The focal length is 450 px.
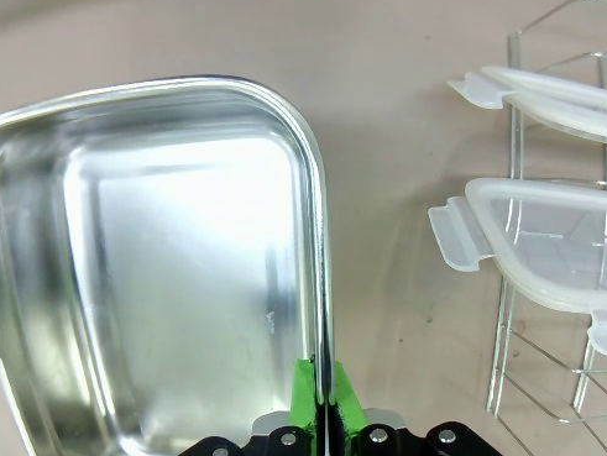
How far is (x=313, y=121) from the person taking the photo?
0.315m

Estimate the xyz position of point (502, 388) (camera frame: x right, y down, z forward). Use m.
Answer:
(0.162, 0.128, 0.323)

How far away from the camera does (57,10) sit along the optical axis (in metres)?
0.316

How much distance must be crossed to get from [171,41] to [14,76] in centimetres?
15.3

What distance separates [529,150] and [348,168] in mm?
140

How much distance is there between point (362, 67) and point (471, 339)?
219mm

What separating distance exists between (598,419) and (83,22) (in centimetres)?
56.6

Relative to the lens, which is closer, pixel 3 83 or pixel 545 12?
pixel 545 12

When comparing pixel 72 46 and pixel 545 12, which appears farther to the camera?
pixel 72 46

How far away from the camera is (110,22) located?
31.5cm

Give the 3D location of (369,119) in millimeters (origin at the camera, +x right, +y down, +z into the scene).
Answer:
(47, -78, 312)

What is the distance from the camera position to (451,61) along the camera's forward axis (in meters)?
0.304

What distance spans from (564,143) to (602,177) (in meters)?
0.045

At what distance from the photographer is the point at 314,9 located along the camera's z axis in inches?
12.05

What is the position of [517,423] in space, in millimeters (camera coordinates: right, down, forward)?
(182, 163, 325)

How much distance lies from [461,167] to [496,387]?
17.7cm

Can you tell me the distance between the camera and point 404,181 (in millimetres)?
314

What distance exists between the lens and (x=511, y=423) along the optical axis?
1.068 feet

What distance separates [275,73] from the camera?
31.2 cm

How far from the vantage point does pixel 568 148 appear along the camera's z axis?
0.303 meters
